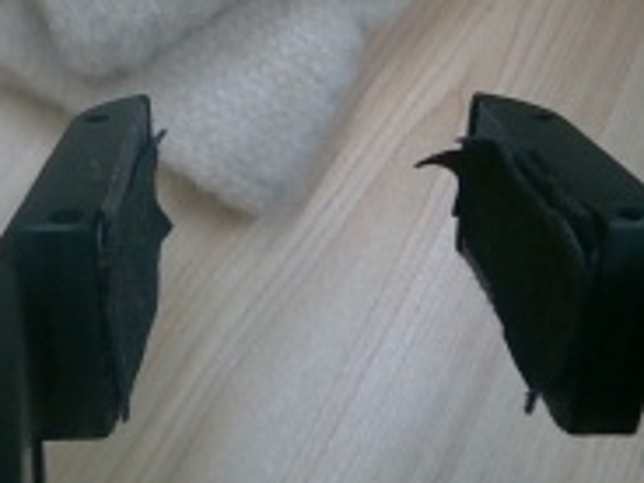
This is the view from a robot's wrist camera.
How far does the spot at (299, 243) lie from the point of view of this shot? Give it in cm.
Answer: 17 cm.
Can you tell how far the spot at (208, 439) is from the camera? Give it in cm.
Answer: 16 cm.
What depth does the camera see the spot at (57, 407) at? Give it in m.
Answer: 0.08 m.
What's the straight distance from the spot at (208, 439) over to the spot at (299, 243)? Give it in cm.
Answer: 5 cm.
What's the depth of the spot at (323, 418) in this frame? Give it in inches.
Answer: 7 in.
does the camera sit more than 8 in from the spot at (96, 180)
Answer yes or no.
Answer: No.
